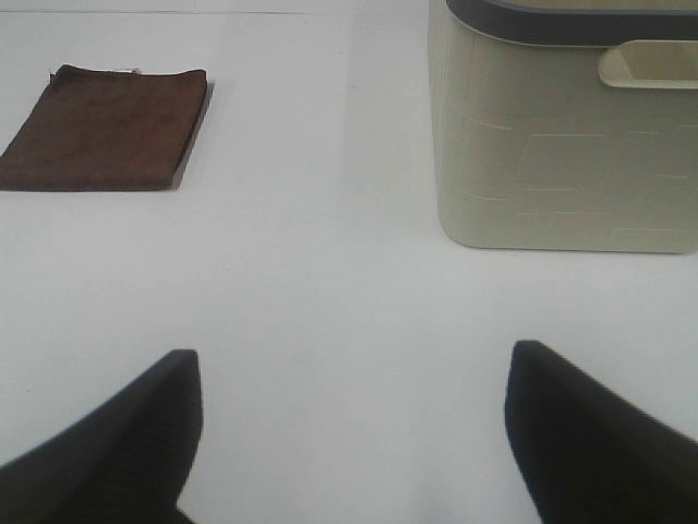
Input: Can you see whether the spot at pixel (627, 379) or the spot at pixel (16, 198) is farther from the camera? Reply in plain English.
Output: I think the spot at pixel (16, 198).
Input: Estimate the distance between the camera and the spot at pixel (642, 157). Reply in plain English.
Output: I'd estimate 35.2 cm.
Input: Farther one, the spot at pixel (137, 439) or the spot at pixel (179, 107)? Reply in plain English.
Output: The spot at pixel (179, 107), I'd say.
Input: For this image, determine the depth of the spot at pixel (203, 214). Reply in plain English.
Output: 47.7 cm or so.
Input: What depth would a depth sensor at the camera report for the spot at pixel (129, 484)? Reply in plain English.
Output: 8.4 cm.
